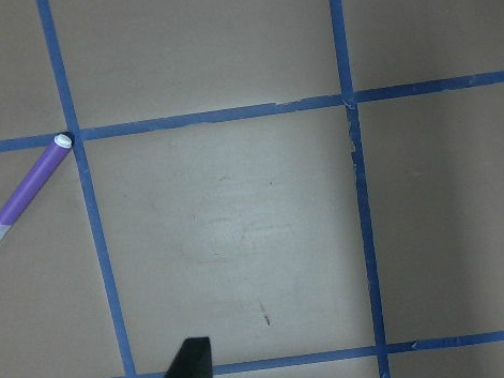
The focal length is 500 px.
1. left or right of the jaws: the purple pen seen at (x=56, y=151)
Left
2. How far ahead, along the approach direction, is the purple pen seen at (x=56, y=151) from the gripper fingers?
10.4 inches
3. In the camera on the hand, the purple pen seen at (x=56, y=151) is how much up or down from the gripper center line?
Up by 1.6 inches
